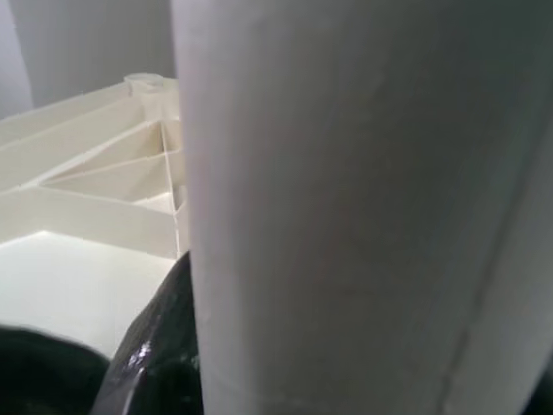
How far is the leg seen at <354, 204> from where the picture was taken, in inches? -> about 1.8 inches
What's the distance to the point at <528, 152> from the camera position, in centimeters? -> about 4.4 centimeters
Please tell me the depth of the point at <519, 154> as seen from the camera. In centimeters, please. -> about 4.4 centimeters
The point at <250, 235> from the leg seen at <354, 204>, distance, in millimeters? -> about 14 millimeters
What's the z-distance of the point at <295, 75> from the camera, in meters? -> about 0.043 meters
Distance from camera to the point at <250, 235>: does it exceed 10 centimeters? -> no
